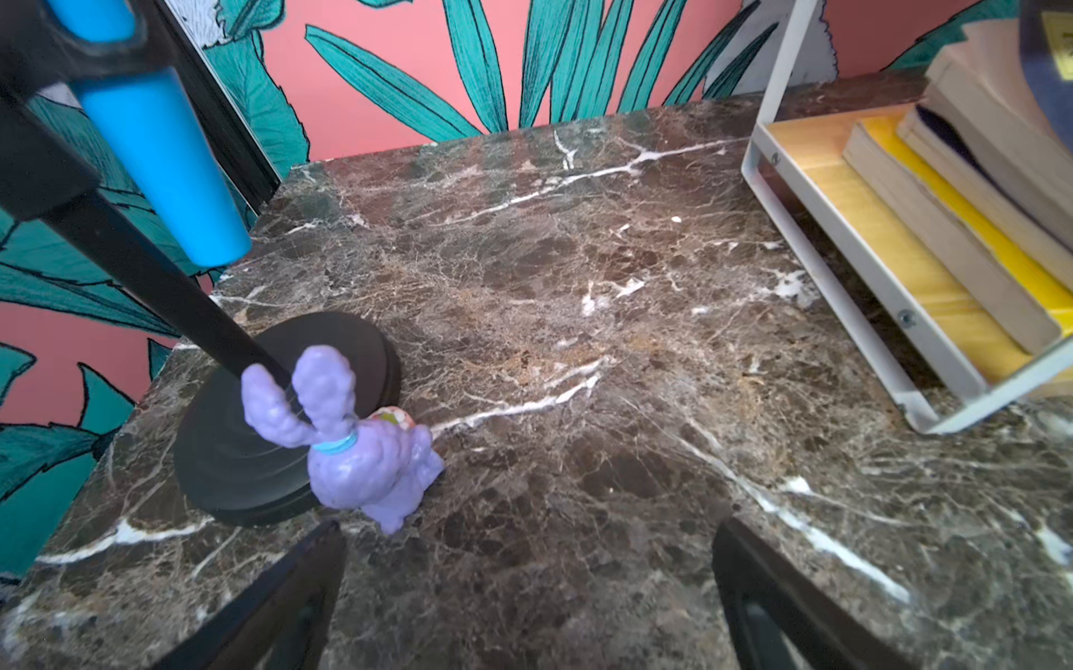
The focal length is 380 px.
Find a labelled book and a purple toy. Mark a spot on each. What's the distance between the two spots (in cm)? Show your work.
Labelled book: pixel (925, 131), depth ≈ 18.7 cm
Purple toy: pixel (374, 464), depth ≈ 13.4 cm
Gap across the image ≈ 28.7 cm
Depth gap = 18.7 - 13.4 = 5.3 cm
Distance = √(gap across the image² + depth gap²) = √(28.7² + 5.3²) = 29.2 cm
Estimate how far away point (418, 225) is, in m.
0.305
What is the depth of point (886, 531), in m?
0.142
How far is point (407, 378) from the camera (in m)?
0.216
